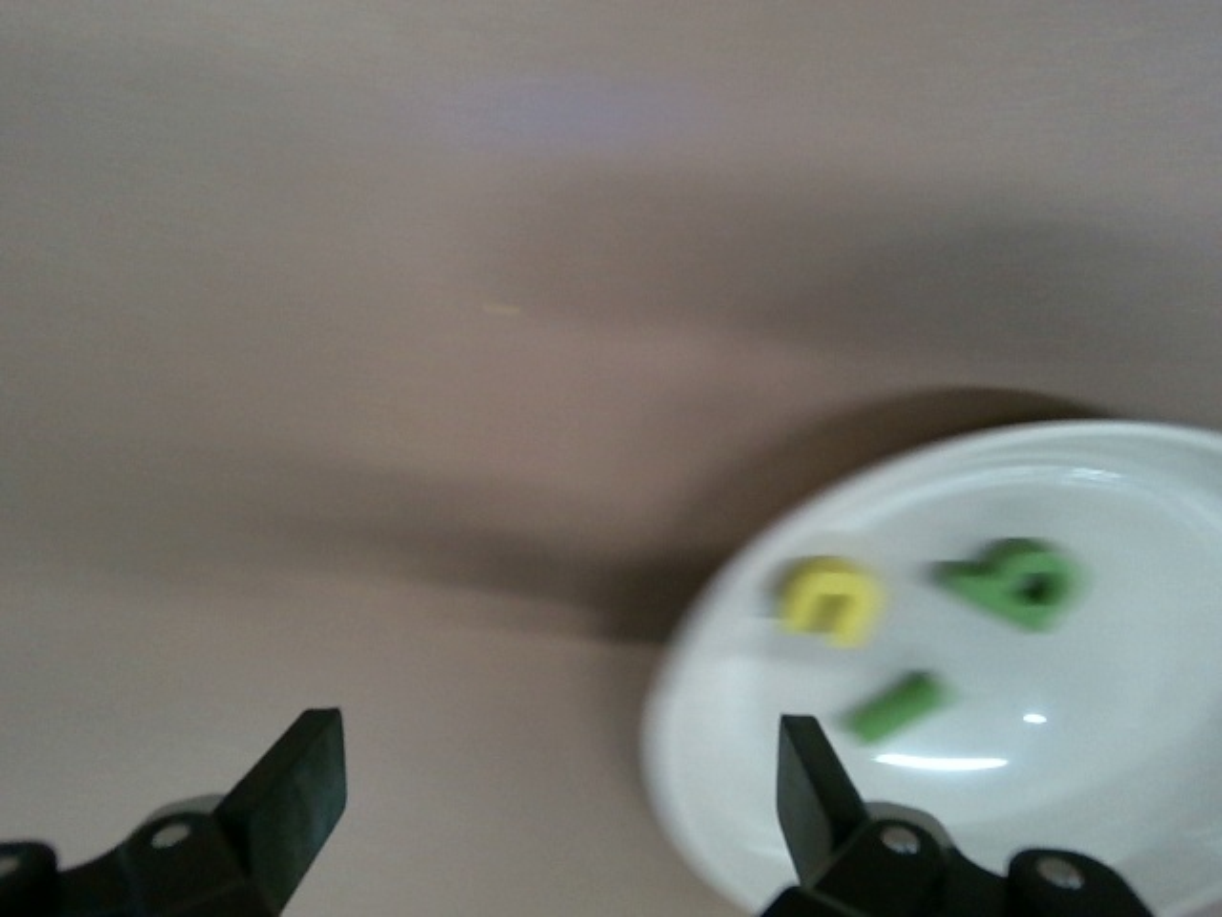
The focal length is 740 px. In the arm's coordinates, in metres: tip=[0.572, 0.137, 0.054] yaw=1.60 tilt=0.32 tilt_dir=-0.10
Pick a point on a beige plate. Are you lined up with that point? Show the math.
Beige plate: at (1146, 480)
Where the gripper would land: (584, 580)
Error right in the picture ≈ 0.141 m
Error up in the picture ≈ 0.040 m
Picture right, in the arm's axes = (cos(yaw), sin(yaw)) = (cos(1.60), sin(1.60)) = (-0.029, 1.000)
Picture up, in the arm's axes = (-sin(yaw), cos(yaw)) = (-1.000, -0.029)
Move = error right × picture right + error up × picture up = 0.141 × (-0.029, 1.000) + 0.040 × (-1.000, -0.029) = (-0.044, 0.140) m
New position = tip + move = (0.572, 0.137) + (-0.044, 0.140) = (0.528, 0.277) m
Length of the move = √((-0.044)² + 0.140²) = 0.147 m
Lined up (within 0.02 m)? 0.147 ≥ 0.02, so no
